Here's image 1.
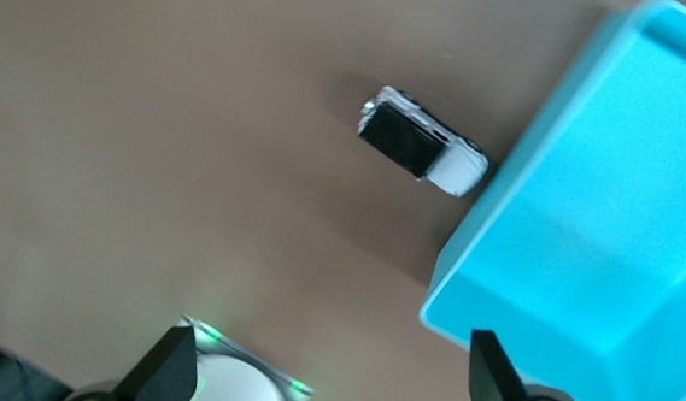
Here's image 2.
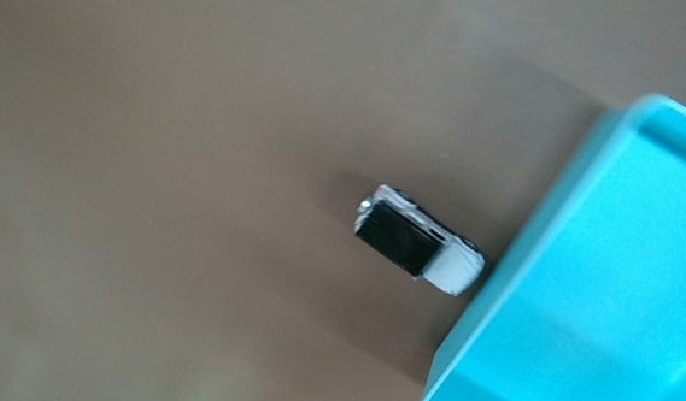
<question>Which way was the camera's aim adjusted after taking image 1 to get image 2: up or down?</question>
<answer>up</answer>
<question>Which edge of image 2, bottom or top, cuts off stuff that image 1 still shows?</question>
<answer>bottom</answer>
